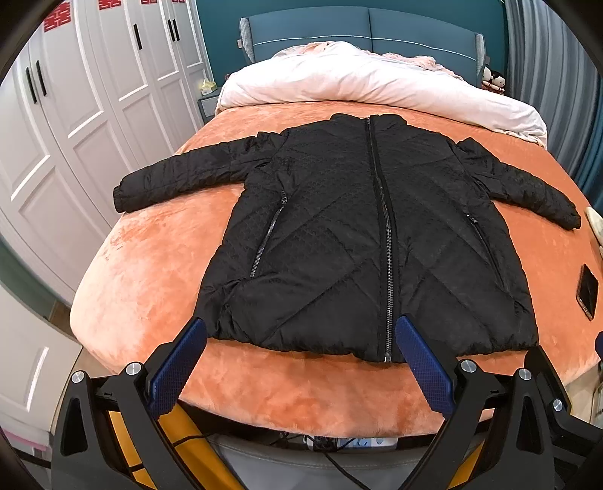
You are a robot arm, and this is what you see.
Quick sanity check: pixel <207, 411> more than 0.39 metres out from the camera?

No.

As seen in the photo, which lies farther from the camera: pixel <313, 346> or pixel <479, 212>?

Pixel <479, 212>.

Camera distance of pixel <360, 351>?

Roughly 0.223 metres from the viewpoint.

How far is pixel <434, 333> from where the picture was taken?

I'd say 0.215 metres.

What's the distance from my viewpoint to pixel <226, 368>?

Approximately 0.266 metres.

i need the depth for pixel <359, 131>

That's 0.557 metres.

